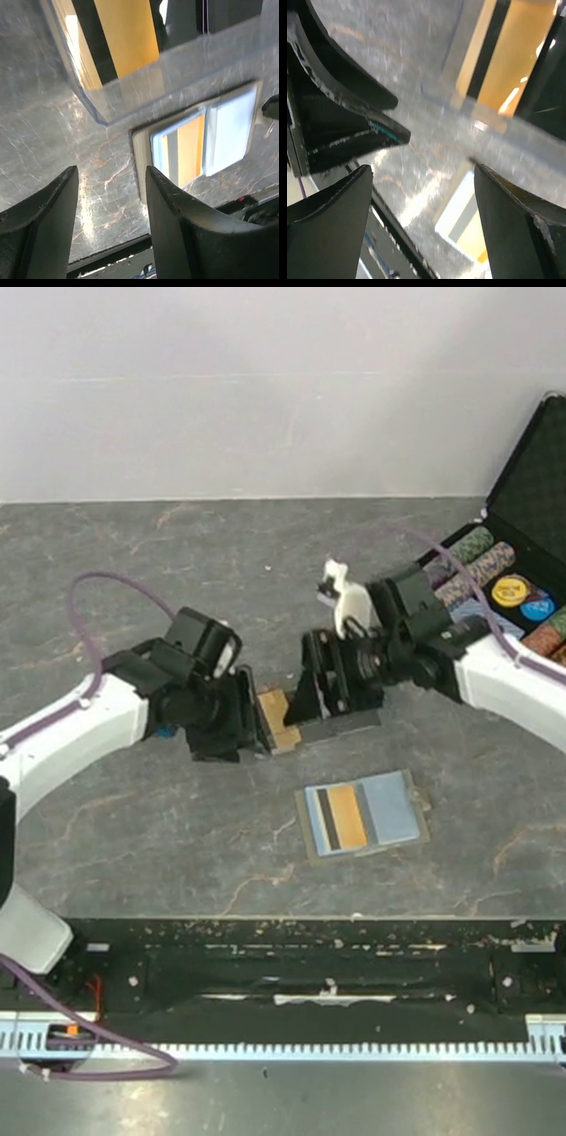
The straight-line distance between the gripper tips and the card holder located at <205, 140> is 0.15 m.
